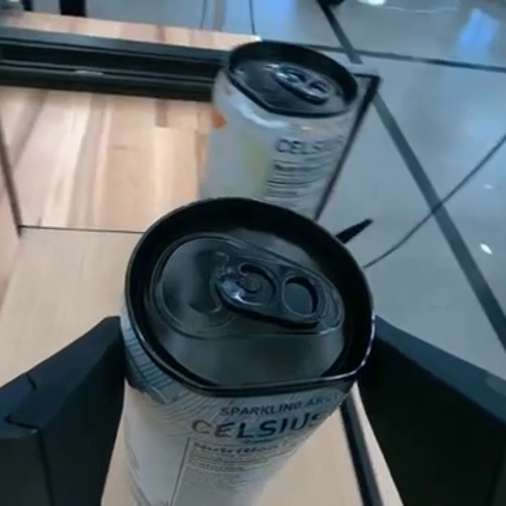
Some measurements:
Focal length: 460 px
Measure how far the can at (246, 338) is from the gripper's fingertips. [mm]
about 14 mm
